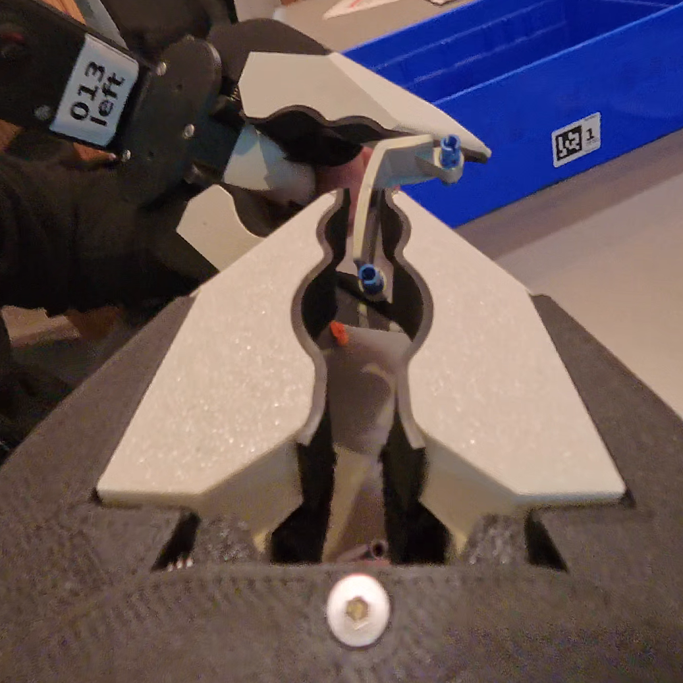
(1) Where along the depth axis is the point at (163, 519), counting from the camera in inches? Digits only.
Solution: 2.6
(2) Pick the nearer of the point at (529, 304) and the blue bin located at (587, 77).
Solution: point at (529, 304)
(3) Estimate the camera's range to the point at (626, 303). I need it in inches. Digits only.
Solution: 11.3
(4) what is distance of the point at (276, 496) to the camera
I need it in inches. Digits only.
Solution: 3.0
(5) Give the depth of the point at (194, 506) relative to the camera. I need it in inches. Digits only.
Solution: 2.7
(6) Taking depth into account, what's the distance between the point at (626, 303) and the blue bin located at (587, 77) in inches? Digits only.
Solution: 6.3
(7) Could you estimate how far the point at (438, 307) is from the camera in inches? Digits only.
Solution: 3.6
